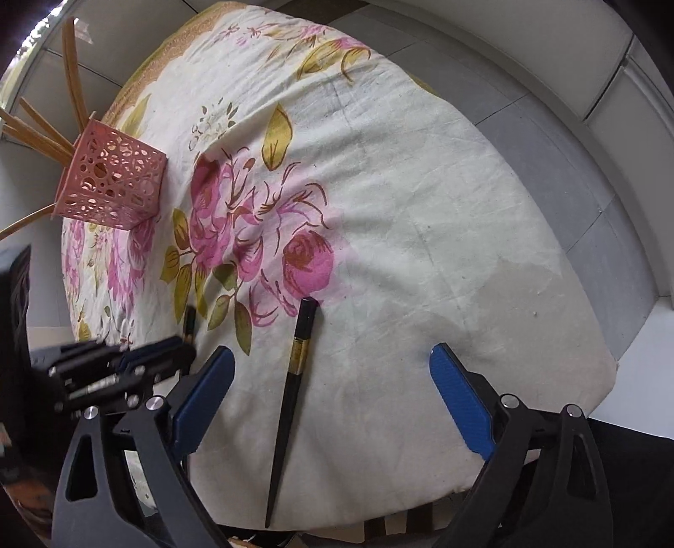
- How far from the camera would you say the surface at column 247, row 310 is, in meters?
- Looking through the camera, the surface at column 247, row 310 is about 0.151 m away.
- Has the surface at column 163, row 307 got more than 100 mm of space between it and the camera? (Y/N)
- Y
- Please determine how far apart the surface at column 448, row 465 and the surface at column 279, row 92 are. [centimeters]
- In the real scene, the surface at column 448, row 465 and the surface at column 279, row 92 are separated by 26.5 cm, point to point.
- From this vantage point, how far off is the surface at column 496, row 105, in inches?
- The estimated depth of the surface at column 496, row 105 from the camera is 14.6 in.
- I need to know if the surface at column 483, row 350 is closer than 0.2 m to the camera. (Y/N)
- Y
